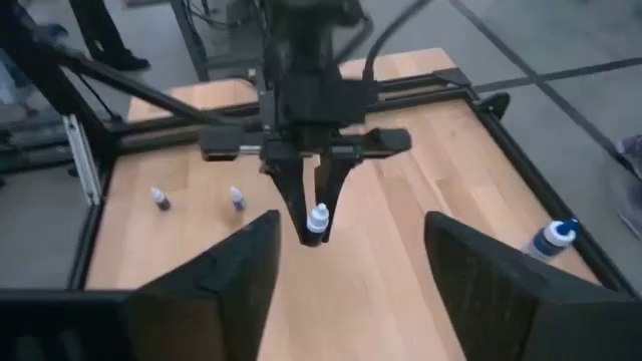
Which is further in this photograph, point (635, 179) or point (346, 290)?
point (635, 179)

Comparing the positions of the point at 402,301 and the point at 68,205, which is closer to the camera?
the point at 402,301

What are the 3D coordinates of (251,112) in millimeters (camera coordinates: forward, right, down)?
(663, -140, -137)

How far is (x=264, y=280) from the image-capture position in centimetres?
9.1

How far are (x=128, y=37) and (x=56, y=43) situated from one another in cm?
249.4

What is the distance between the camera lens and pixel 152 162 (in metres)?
0.614

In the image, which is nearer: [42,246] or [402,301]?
[402,301]

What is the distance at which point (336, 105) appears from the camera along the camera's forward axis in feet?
0.768

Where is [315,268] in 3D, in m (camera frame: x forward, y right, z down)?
(0.474, -0.007, 0.128)

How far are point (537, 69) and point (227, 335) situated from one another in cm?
277.0

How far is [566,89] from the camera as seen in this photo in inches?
81.92

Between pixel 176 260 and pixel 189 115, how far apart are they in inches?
10.20

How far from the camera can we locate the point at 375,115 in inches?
26.40

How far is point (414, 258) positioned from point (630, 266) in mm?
1480

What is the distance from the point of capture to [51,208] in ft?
5.208

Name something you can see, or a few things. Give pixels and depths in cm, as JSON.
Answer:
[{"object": "bottle", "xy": [317, 220], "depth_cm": 25.6}]

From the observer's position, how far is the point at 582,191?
160.1 cm

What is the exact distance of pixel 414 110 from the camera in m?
0.674
